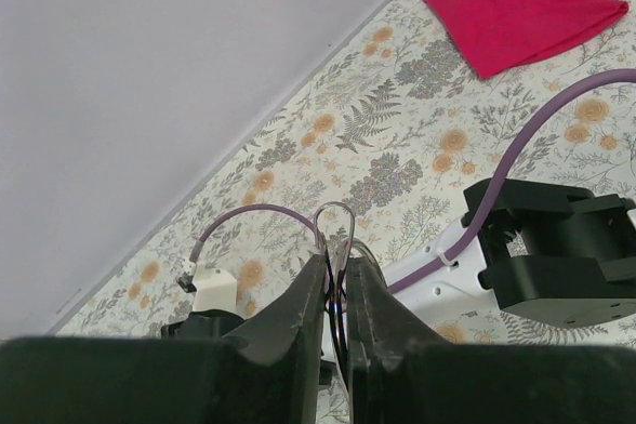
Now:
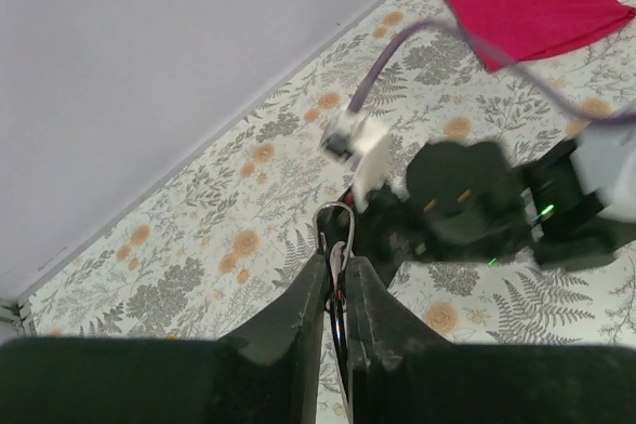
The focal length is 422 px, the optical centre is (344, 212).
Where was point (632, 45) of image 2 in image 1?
[627, 41]
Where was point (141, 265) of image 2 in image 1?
[151, 302]
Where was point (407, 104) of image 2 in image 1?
[401, 120]
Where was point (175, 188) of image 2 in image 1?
[181, 223]
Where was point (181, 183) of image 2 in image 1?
[186, 217]
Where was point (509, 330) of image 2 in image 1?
hidden
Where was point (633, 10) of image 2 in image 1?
[625, 4]
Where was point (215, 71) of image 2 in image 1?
[210, 105]
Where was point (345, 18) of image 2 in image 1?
[336, 39]
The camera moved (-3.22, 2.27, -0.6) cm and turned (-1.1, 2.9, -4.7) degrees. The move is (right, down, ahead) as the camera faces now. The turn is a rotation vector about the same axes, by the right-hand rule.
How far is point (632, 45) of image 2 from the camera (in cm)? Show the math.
In image 1: (627, 41)
Lens distortion: small
Without the rotation = (627, 41) rotated by (1.1, -2.9, 4.7) degrees = (612, 60)
Shift in x = 612 − 632 = -20 px
Pixels from centre = 612 − 344 = 268 px
Depth = (focal length × move right − pixels from centre × move ahead) / shift = (422 × (-3.22) − 268 × (-0.6)) / (-20) = (-1358.84 − (-160.8)) / (-20) = -1198.04 / (-20) = 59.9 cm
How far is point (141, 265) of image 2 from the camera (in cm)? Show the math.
In image 1: (151, 302)
Lens distortion: small
Without the rotation = (151, 302) rotated by (1.1, -2.9, 4.7) degrees = (119, 278)
Shift in x = 119 − 141 = -22 px
Pixels from centre = 119 − 344 = -225 px
Depth = (focal length × move right − pixels from centre × move ahead) / shift = (422 × (-3.22) − (-225) × (-0.6)) / (-22) = (-1358.84 − 135) / (-22) = -1493.84 / (-22) = 67.9 cm
